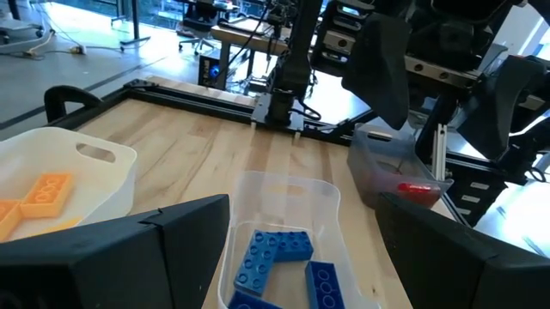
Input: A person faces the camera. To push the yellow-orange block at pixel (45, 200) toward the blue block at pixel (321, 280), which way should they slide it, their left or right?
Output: left
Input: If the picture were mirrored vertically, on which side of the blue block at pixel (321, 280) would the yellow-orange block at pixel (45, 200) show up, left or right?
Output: left
